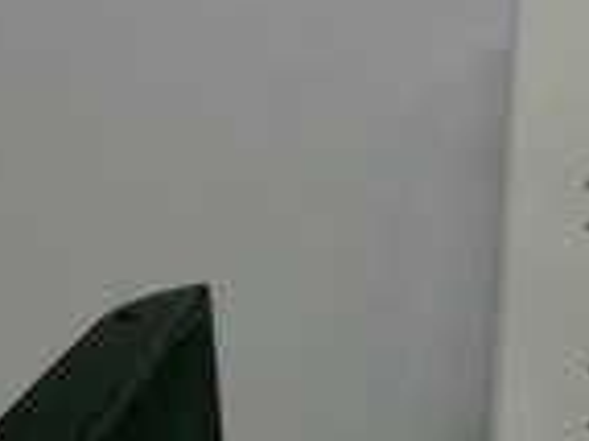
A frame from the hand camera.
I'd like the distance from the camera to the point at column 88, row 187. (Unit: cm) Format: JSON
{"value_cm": 23.3}
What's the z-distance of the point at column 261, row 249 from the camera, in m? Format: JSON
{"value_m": 0.213}
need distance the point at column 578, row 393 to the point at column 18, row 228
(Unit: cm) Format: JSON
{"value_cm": 14.0}
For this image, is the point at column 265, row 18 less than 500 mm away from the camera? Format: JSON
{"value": true}
